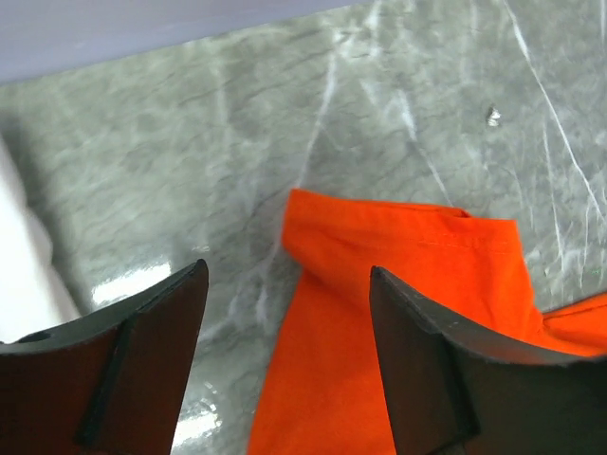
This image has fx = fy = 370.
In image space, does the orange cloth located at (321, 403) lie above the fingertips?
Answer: No.
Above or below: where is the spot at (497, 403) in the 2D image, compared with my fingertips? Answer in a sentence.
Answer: In the 2D image, the spot at (497, 403) is below the fingertips.
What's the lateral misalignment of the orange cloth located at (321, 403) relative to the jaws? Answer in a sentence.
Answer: Compared with the fingertips, the orange cloth sits off to the side by 0.7 inches to the right.
